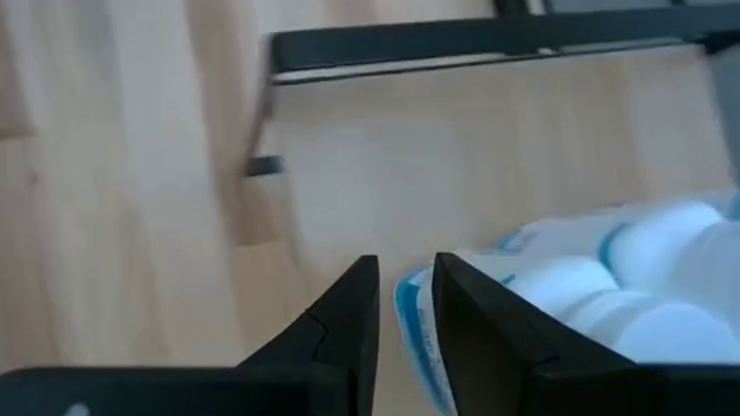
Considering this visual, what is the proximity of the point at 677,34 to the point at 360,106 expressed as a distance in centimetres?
19.1

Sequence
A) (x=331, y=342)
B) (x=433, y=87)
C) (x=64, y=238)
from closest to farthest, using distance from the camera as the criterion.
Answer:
(x=331, y=342)
(x=64, y=238)
(x=433, y=87)

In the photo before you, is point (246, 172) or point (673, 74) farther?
point (673, 74)

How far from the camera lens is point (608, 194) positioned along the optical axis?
36.0 centimetres

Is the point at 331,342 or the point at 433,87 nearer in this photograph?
the point at 331,342

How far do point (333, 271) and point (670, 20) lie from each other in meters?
0.215

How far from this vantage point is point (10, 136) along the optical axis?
247 mm

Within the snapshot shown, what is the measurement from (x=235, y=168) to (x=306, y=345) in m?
0.234

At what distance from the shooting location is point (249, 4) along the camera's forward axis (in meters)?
0.294

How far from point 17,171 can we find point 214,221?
10.8 centimetres

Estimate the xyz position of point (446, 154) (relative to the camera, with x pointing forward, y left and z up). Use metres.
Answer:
(0.324, -0.054, 0.038)

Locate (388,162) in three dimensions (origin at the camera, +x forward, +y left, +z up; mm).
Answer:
(311, -13, 31)

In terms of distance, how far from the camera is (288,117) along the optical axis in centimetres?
29.4

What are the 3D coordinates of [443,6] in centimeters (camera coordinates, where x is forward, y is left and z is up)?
(33.6, -5.4, 15.1)

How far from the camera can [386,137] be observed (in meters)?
0.312

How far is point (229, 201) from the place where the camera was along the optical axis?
278 mm

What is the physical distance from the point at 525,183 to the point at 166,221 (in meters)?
0.248

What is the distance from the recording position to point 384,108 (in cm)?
31.4

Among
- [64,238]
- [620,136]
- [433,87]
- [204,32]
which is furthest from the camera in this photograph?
[620,136]

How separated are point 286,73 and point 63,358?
0.227 meters

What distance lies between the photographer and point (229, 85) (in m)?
0.285

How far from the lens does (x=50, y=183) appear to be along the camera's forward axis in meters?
0.251

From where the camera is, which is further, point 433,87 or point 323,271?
point 433,87
